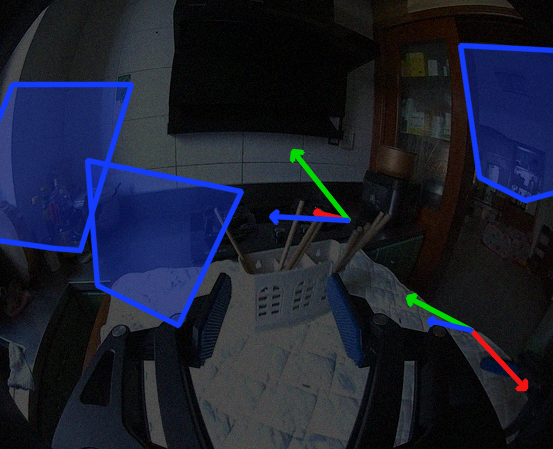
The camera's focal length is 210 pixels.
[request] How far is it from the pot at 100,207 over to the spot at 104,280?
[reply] 344 mm
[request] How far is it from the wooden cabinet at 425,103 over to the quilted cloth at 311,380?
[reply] 1377 mm
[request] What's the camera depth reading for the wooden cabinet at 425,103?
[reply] 874 mm
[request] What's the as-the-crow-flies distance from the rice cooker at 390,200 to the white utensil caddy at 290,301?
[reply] 804 mm
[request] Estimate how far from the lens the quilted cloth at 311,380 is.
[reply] 267 mm
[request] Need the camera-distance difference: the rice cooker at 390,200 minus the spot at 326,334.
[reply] 557 mm
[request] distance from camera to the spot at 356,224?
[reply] 942 mm
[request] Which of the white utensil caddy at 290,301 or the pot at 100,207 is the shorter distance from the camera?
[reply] The white utensil caddy
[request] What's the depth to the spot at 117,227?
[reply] 747 mm
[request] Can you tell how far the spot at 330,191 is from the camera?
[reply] 1245 mm
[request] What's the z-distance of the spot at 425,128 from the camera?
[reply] 923 mm
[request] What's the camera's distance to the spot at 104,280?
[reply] 450 mm
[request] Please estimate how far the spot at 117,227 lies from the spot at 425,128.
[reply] 1668 mm
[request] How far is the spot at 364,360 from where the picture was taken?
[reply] 62 mm
